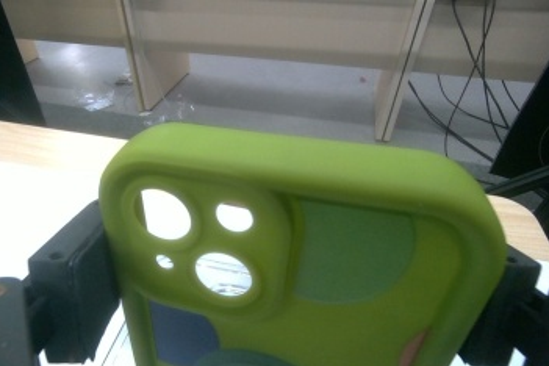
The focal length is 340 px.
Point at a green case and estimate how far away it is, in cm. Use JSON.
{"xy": [333, 283], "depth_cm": 7.2}
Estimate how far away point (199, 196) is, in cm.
7.0
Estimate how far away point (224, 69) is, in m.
2.153
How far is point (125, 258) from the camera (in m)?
0.082
